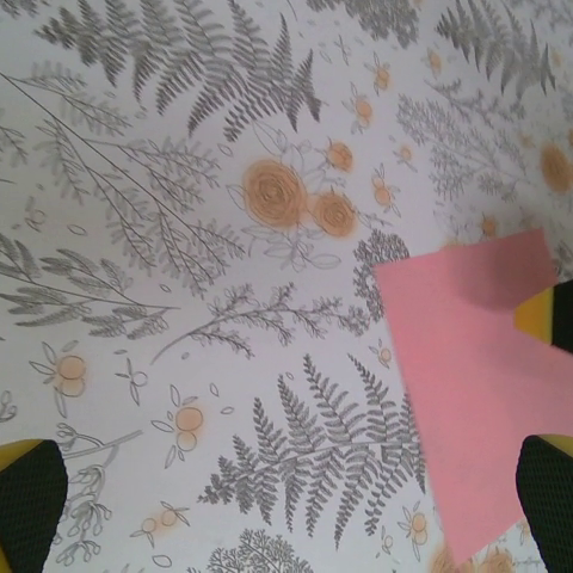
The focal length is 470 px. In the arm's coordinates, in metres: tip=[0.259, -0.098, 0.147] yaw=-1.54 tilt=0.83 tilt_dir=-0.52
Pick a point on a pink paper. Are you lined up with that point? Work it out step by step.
Pink paper: at (487, 387)
Going straight down, the gripper lands at: (139, 425)
Error right in the image ≈ 0.235 m
Error up in the image ≈ 0.016 m
Image right, in the arm's axes = (cos(yaw), sin(yaw)) = (cos(-1.54), sin(-1.54)) = (0.031, -1.000)
Image up, in the arm's axes = (-sin(yaw), cos(yaw)) = (1.000, 0.031)
Move = error right · image right + error up · image up = 0.235 · (0.031, -1.000) + 0.016 · (1.000, 0.031) = (0.023, -0.235) m
Goal = tip + move = (0.259, -0.098) + (0.023, -0.235) = (0.282, -0.333) m
Distance to move = √(0.023² + (-0.235)²) = 0.236 m
Lined up (within 0.02 m)? 0.236 ≥ 0.02, so no
